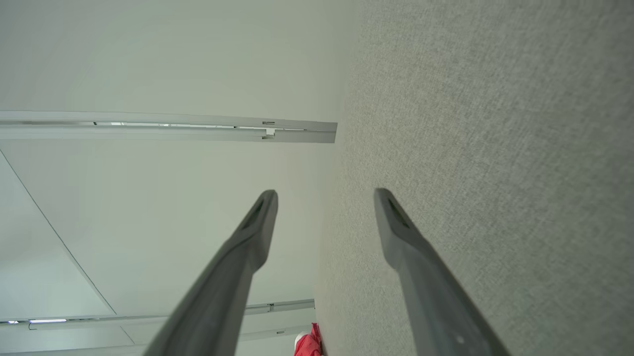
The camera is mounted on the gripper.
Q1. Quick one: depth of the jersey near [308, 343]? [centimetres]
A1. 54.4

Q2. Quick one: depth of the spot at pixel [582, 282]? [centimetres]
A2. 9.2

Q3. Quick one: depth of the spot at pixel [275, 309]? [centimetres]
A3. 132.9

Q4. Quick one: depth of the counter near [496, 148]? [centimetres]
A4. 12.5

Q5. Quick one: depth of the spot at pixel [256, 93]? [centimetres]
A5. 66.9

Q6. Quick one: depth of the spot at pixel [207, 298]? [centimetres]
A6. 6.2

